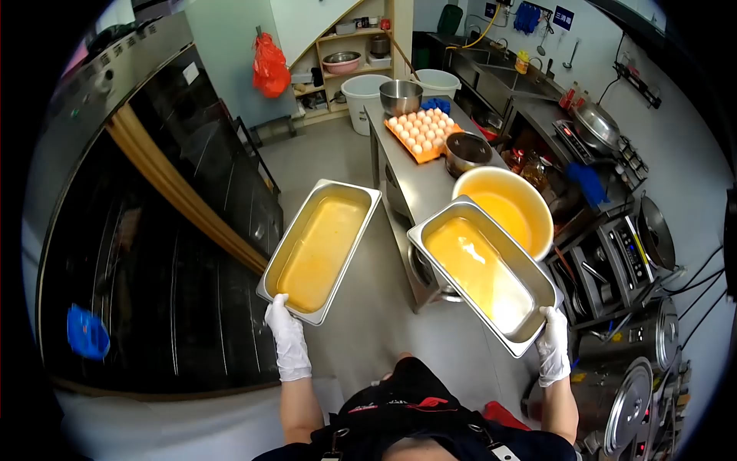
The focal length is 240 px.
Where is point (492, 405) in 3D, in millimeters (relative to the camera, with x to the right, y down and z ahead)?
(634, 945, 1022)

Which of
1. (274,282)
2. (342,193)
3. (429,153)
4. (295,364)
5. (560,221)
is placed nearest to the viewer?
(295,364)

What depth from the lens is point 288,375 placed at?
351 mm

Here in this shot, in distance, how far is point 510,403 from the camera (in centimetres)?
109.3

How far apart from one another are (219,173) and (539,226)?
2513mm

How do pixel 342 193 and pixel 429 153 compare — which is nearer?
pixel 342 193

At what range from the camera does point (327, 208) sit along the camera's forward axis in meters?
0.561

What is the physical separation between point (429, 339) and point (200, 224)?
48.07 inches

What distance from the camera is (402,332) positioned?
1281 millimetres

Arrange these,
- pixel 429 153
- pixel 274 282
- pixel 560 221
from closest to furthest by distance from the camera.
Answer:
pixel 274 282
pixel 429 153
pixel 560 221

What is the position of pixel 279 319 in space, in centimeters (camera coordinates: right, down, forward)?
(-19.1, 14.1, 38.8)

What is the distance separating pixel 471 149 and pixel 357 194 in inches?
19.72

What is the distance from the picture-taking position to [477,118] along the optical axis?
1.961 metres

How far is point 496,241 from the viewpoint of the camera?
1.556ft

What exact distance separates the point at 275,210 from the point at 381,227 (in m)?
0.720

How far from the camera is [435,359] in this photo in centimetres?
117.9

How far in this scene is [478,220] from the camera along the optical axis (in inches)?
18.97

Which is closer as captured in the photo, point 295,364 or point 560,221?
point 295,364

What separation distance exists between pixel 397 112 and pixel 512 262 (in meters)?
0.867

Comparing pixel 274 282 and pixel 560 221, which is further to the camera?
pixel 560 221

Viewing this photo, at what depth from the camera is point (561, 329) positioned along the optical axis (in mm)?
316

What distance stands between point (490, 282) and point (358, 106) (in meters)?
1.938

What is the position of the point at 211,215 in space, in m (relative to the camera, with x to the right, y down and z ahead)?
(-0.631, -0.101, 0.693)
